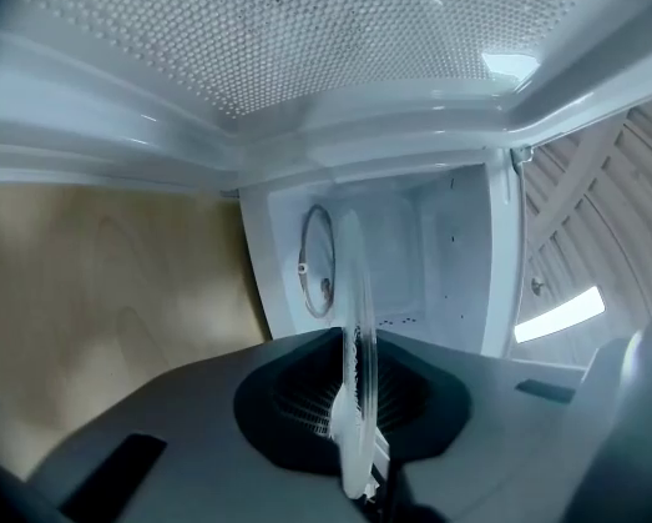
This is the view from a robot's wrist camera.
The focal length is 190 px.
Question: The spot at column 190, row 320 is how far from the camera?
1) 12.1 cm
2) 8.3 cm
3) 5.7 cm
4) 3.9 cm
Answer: 1)

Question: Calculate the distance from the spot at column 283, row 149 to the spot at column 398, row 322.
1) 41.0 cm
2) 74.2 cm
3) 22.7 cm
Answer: 1)

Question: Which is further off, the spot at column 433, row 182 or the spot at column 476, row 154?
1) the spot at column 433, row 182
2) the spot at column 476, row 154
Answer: 1)

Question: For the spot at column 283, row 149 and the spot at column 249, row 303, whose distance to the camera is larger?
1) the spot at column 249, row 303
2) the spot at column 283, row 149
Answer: 1)

